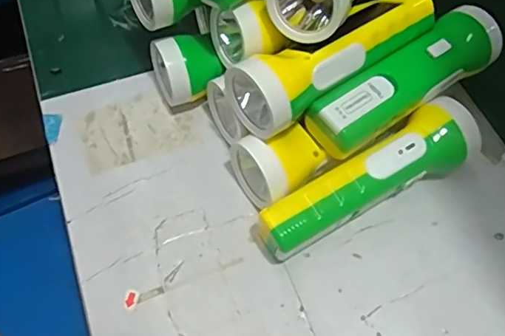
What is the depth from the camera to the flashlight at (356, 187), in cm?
37.5
